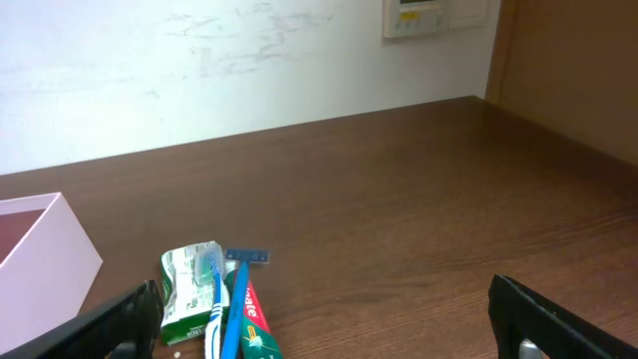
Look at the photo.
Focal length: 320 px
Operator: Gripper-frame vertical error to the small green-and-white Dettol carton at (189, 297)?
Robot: The up/down move of the end effector in its own frame that lines it up with the small green-and-white Dettol carton at (189, 297) is 5.1 in down.
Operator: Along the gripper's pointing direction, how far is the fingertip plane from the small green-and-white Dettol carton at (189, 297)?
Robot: The gripper's remaining advance to be level with the small green-and-white Dettol carton at (189, 297) is 5.1 in.
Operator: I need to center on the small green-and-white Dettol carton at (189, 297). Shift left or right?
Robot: To line up with the small green-and-white Dettol carton at (189, 297), the gripper must shift left.
